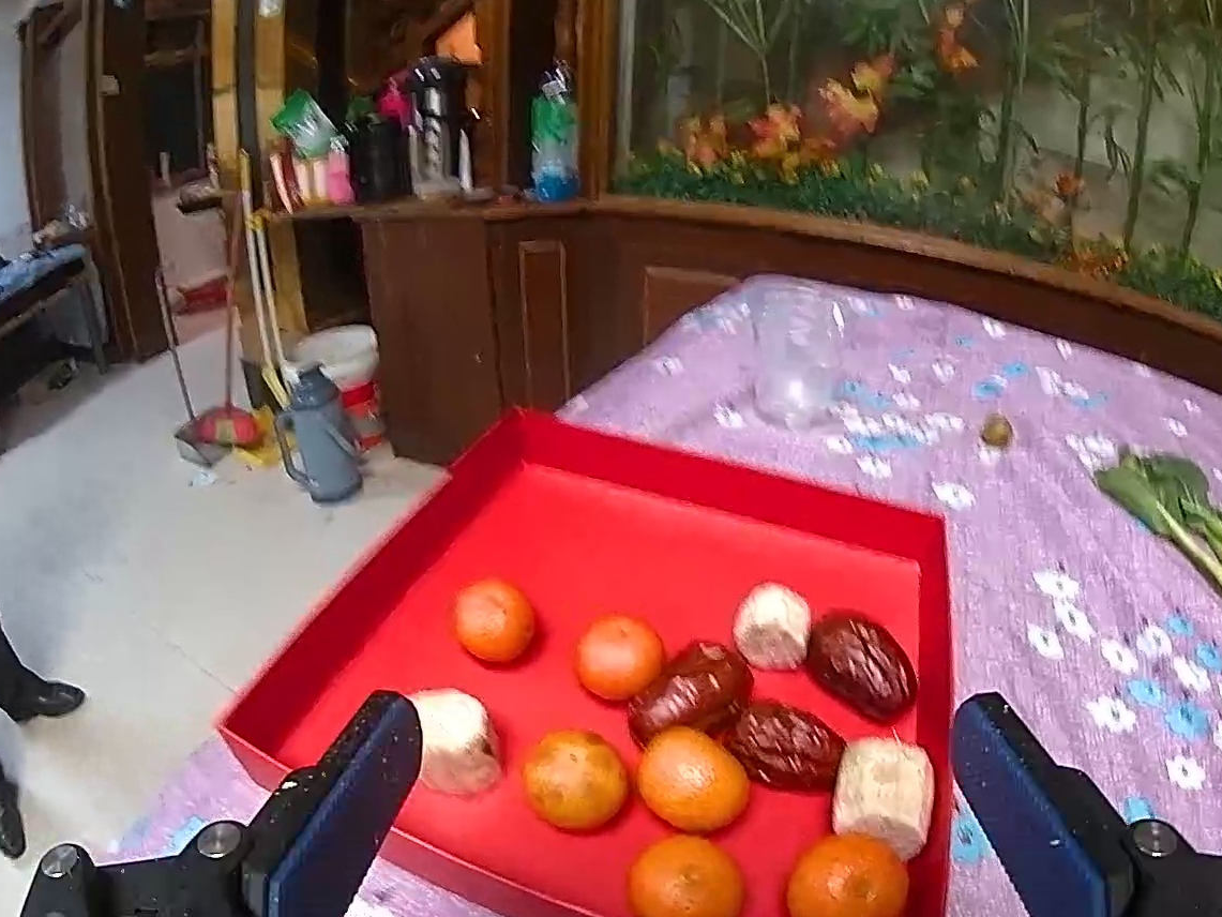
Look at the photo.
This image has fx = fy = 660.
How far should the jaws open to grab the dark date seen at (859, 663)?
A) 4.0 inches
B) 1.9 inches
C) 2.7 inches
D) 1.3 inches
D
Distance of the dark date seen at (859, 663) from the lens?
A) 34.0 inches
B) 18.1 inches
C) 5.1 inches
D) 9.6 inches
D
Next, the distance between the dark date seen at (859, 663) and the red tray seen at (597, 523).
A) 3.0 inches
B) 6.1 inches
B
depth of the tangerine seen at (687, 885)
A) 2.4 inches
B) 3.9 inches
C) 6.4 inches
C
